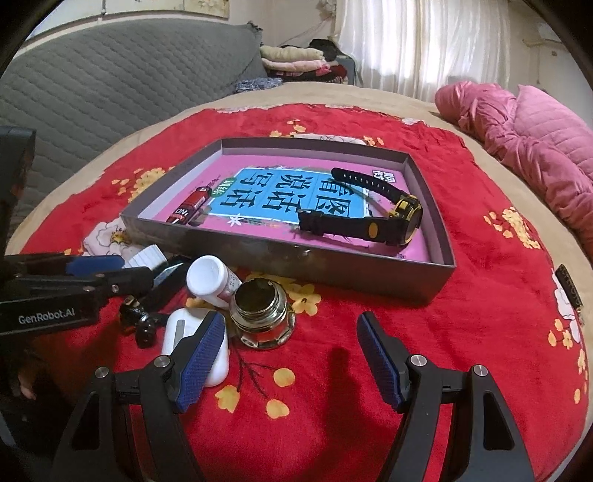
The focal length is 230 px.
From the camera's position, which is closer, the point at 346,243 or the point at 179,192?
the point at 346,243

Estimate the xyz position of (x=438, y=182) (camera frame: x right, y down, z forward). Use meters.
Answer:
(0.224, -0.111, 0.289)

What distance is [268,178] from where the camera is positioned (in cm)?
27.6

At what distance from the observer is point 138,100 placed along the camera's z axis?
573 mm

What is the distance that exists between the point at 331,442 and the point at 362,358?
0.186 feet

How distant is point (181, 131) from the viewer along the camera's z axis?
19.52 inches

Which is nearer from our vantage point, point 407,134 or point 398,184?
point 398,184

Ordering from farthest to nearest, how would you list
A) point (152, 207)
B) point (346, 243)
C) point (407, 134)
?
point (407, 134) → point (152, 207) → point (346, 243)

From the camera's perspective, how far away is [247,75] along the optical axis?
1203 millimetres

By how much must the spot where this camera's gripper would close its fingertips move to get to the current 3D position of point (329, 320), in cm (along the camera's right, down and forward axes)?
(2.4, 0.8, 2.1)

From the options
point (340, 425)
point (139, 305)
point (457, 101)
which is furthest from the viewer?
point (457, 101)

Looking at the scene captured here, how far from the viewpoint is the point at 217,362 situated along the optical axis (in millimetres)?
119

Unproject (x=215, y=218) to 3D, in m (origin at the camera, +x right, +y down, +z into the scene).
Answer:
(-0.078, -0.037, 0.221)

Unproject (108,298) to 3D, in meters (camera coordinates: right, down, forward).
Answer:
(-0.115, 0.028, 0.107)

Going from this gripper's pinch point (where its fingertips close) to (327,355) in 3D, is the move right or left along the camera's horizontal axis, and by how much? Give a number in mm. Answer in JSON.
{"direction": "right", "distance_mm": 21}

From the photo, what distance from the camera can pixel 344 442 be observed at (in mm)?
90

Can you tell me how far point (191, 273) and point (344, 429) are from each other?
0.130 metres

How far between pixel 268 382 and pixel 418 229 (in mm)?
186

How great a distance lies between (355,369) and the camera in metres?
0.124

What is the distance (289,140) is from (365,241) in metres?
0.216

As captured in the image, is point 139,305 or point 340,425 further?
point 139,305

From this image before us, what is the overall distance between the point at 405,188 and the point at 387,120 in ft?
1.246

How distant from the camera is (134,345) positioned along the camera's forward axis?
130 millimetres

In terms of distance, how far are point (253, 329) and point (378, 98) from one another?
1244 millimetres

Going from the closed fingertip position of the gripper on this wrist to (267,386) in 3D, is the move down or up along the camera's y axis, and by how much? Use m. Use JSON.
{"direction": "down", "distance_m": 0.041}

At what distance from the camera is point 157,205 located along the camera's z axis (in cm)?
23.7

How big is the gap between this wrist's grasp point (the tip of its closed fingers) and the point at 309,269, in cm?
4.2
